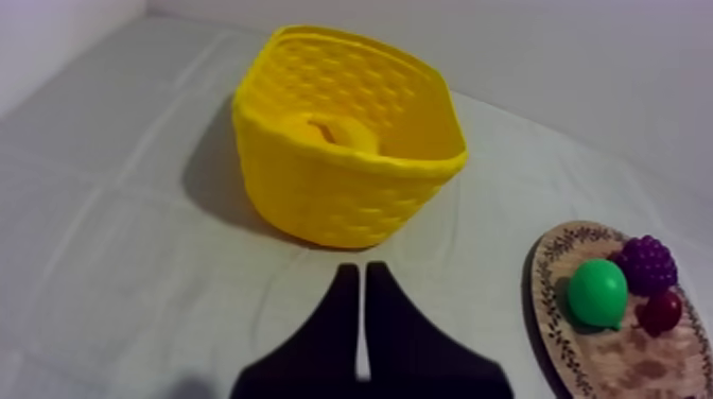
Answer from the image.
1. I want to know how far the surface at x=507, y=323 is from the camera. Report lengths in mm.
approx. 360 millimetres
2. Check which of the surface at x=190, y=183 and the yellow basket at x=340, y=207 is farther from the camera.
the surface at x=190, y=183
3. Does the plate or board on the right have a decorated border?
Yes, it does.
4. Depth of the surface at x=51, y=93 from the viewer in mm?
approx. 423 millimetres
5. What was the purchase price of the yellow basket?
The price of the basket cannot be determined from the photo.
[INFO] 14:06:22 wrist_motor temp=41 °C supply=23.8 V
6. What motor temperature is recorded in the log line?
The recorded motor temperature is 41 °C.
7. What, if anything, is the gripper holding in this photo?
It is holding nothing.
